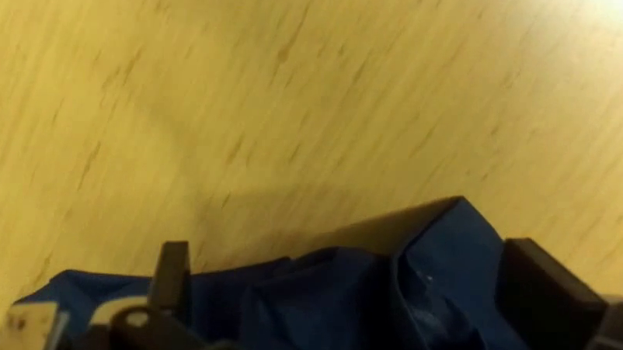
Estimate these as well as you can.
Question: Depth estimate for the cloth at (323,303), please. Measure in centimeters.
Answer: 23.7cm.

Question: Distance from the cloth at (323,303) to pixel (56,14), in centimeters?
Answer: 17.5cm.

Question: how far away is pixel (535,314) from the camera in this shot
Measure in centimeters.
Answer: 14.8cm.

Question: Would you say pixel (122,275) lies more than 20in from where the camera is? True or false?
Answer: False.

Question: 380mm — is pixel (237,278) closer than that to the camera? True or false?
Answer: True.

